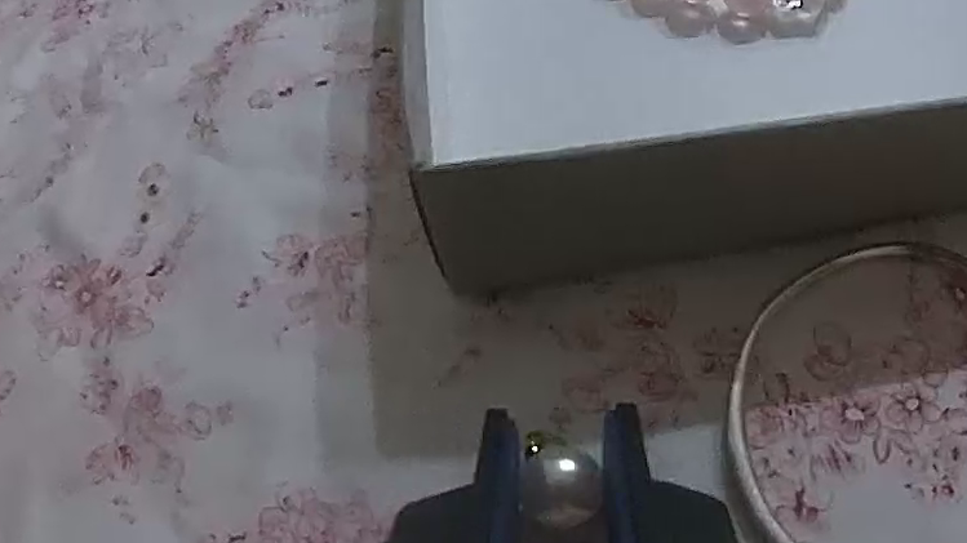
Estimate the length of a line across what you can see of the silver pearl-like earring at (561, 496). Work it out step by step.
Physical size ≈ 1.5 cm
Edge pixels: (561, 441), (561, 532)
Size in the image = 532 - 441 = 91 px
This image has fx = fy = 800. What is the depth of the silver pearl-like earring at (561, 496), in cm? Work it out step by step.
Distance = focal length · physical size / size in the image = 800 · 1.5 / 91 = 13.2 cm
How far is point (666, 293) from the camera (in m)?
0.150
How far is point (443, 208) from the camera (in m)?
0.131
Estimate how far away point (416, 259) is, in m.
0.160
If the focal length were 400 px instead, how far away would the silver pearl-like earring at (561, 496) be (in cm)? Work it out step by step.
Distance = focal length · physical size / size in the image = 400 · 1.5 / 91 = 6.6 cm
